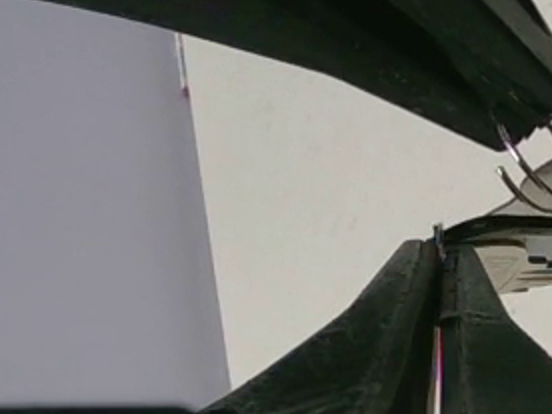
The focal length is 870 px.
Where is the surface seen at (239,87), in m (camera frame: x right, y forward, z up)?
(-0.030, 0.803, 0.109)

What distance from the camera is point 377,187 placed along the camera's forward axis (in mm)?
563

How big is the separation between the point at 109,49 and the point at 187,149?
5.42 inches

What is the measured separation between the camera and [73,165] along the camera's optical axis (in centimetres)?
90.3

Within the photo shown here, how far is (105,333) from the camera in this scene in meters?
0.838

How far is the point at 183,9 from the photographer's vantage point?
12.1 cm

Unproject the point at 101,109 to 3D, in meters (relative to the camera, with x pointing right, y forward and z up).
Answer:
(-0.173, 0.946, 0.102)

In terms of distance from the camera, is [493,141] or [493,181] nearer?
[493,141]

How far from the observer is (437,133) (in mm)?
498

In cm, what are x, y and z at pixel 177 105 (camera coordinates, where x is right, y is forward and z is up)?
(-10.2, 98.6, 11.2)

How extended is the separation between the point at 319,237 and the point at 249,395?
55.6 cm

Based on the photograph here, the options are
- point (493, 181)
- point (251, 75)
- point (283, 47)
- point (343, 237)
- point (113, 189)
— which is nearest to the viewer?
point (283, 47)

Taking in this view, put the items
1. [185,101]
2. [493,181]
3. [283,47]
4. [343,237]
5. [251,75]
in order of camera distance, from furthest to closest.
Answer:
[185,101] → [251,75] → [343,237] → [493,181] → [283,47]

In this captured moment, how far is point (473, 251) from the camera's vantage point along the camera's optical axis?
0.139 m

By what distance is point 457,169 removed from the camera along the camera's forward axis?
0.477 m

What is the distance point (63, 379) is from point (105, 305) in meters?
0.077

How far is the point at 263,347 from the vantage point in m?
0.736

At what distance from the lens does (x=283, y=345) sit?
27.61 inches

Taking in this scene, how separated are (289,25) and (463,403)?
64mm

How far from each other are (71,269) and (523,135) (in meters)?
0.746

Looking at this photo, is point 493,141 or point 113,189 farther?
point 113,189

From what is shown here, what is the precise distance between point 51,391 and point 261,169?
0.850 ft
